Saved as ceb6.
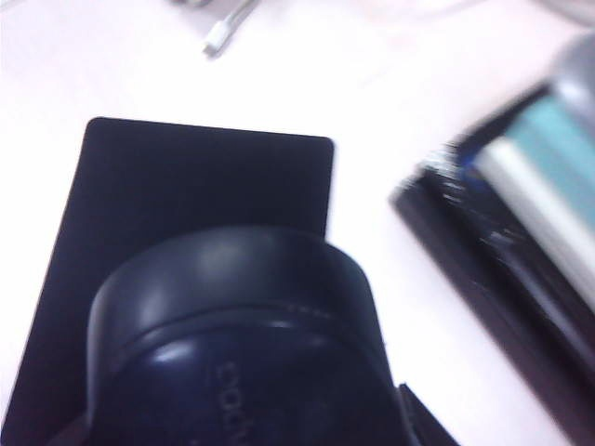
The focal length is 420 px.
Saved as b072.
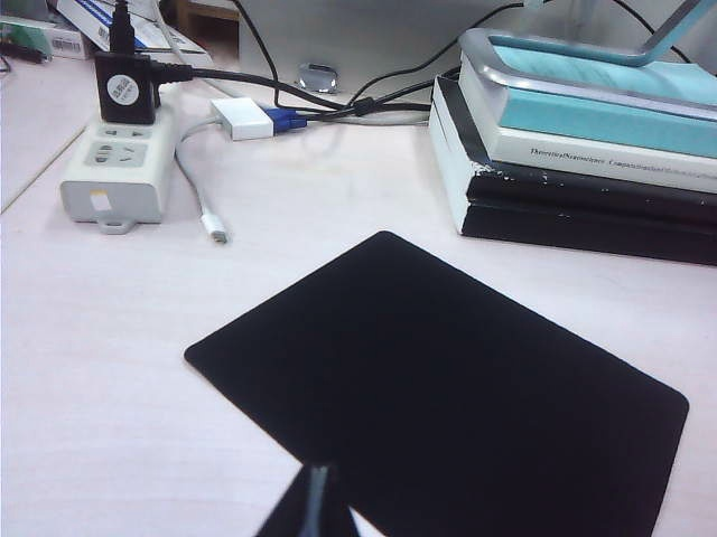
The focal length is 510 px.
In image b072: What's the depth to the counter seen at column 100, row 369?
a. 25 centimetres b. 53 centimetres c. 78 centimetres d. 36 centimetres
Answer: a
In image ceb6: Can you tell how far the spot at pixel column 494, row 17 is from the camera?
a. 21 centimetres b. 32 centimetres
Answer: b
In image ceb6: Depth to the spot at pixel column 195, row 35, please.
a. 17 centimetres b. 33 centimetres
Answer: b
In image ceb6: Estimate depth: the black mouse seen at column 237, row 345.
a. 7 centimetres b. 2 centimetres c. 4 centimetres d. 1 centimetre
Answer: a
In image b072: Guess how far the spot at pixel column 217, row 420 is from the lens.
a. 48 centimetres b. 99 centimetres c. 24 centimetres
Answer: c
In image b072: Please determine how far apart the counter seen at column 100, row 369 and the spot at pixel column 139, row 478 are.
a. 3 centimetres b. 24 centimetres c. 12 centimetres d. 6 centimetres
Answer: d
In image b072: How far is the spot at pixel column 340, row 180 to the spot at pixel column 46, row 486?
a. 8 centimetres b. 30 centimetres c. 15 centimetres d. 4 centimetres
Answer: b
